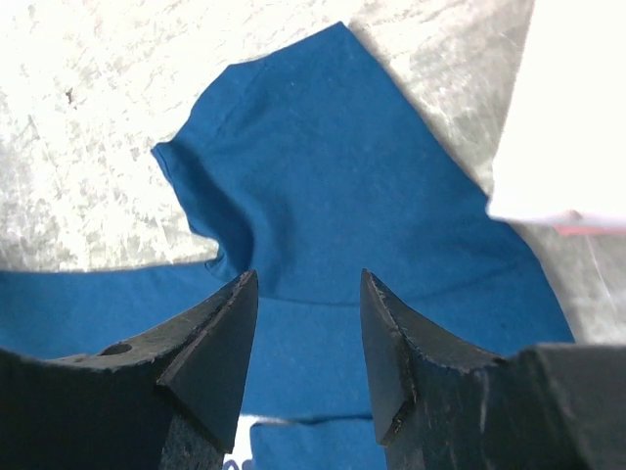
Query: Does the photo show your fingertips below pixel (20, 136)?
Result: Yes.
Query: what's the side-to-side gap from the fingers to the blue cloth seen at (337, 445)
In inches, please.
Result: For the blue cloth seen at (337, 445): 0.7 in right.
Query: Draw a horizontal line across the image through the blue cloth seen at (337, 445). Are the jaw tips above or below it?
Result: The jaw tips appear above the blue cloth seen at (337, 445) in the image.
